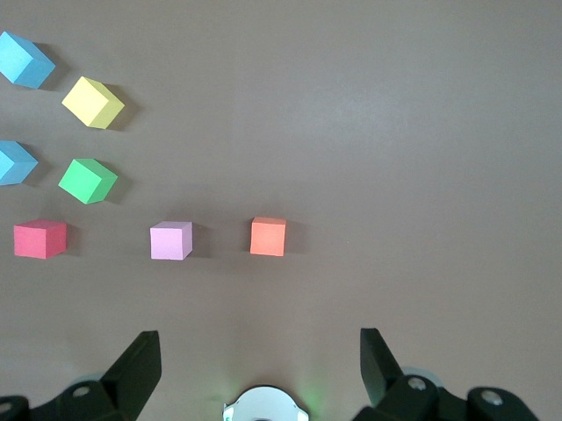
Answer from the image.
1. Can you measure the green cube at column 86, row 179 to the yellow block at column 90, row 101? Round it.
14 cm
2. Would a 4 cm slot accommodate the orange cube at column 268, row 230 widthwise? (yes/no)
no
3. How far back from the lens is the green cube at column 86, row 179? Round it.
62 cm
